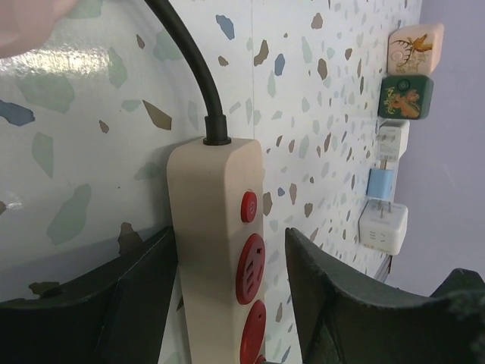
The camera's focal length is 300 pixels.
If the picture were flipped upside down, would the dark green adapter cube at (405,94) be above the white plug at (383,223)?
No.
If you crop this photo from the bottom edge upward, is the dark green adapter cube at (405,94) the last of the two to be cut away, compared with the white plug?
Yes.
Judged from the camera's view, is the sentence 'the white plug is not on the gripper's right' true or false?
False.
